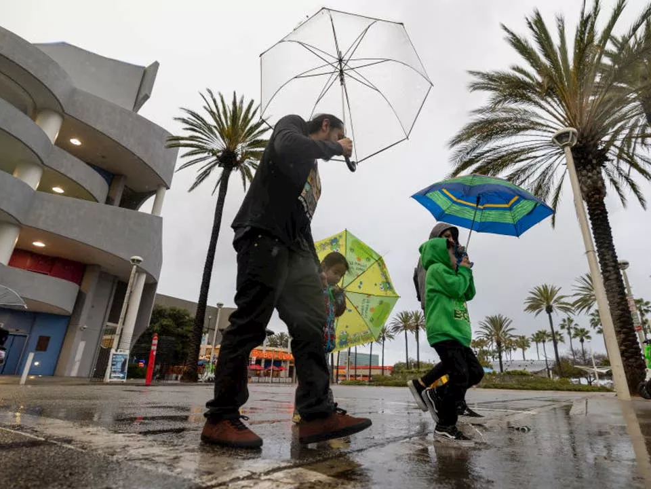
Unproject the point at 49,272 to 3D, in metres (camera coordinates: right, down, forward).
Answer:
(-14.33, 1.47, 20.54)

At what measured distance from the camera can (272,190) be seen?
2246 mm

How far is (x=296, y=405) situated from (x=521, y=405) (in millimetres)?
5164

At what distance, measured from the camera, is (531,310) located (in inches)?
1719

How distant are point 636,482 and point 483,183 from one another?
155 inches

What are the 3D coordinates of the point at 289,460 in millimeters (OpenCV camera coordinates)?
(-134, 820, 1442)

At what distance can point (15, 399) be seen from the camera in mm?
4030

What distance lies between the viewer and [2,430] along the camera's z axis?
177cm

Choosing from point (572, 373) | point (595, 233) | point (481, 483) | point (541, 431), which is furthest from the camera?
point (572, 373)

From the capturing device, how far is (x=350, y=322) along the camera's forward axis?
272 inches

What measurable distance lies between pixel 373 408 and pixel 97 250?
1856 centimetres

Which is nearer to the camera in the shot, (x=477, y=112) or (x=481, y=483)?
(x=481, y=483)

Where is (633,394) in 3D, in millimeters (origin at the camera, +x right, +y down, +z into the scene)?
(7216, 3502, 8429)

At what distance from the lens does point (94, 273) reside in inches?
844

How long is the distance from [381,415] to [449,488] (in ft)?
8.96

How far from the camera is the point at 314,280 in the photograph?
227cm

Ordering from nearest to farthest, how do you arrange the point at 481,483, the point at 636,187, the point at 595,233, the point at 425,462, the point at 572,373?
the point at 481,483 → the point at 425,462 → the point at 595,233 → the point at 636,187 → the point at 572,373

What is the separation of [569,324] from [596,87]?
71650 millimetres

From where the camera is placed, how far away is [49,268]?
808 inches

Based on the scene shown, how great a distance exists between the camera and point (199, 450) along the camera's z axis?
5.10ft

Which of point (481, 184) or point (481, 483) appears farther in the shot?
point (481, 184)

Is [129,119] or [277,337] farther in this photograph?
[277,337]

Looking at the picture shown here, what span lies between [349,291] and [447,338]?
4.44 metres
